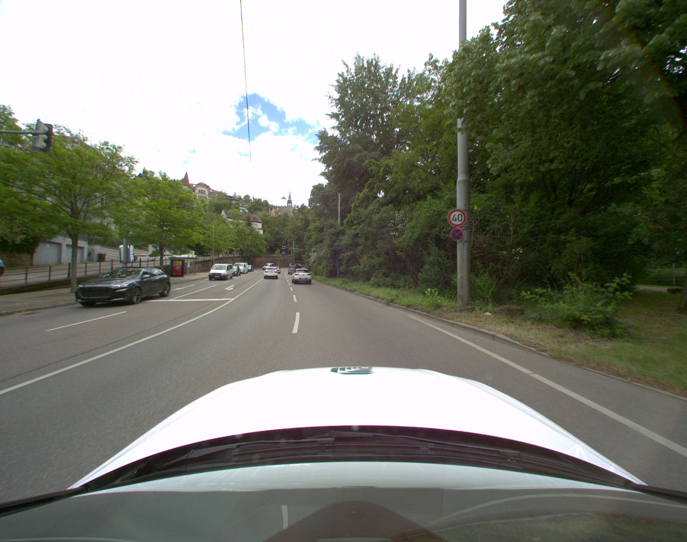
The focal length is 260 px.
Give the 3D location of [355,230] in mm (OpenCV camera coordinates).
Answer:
(548, -2811, 18943)

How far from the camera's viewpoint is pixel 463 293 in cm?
932

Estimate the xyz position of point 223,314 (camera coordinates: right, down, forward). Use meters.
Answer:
(-4.54, 1.61, 9.37)

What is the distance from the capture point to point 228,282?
88.0 feet

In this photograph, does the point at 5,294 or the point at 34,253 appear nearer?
the point at 5,294

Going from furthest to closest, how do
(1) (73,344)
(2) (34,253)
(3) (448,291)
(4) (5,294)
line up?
(2) (34,253) > (4) (5,294) > (3) (448,291) > (1) (73,344)

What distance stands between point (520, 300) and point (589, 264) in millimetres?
2457

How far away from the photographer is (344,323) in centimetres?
745

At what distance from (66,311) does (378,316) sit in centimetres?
1260

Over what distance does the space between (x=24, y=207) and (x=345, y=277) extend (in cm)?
2015

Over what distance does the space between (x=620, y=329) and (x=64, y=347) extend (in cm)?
1150

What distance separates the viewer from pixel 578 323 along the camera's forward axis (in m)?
5.31

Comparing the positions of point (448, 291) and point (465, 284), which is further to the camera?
point (448, 291)

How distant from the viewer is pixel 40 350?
5.37 m

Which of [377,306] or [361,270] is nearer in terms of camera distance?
[377,306]

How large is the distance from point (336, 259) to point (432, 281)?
17.1 metres

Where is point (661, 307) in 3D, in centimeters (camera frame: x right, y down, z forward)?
(954, 113, 783)

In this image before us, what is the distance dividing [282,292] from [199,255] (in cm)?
5820

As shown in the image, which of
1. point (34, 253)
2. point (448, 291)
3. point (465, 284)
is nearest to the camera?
point (465, 284)

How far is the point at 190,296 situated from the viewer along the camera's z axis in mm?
15219

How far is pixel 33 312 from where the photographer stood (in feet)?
33.3

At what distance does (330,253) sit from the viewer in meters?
25.9

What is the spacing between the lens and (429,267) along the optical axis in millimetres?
10805
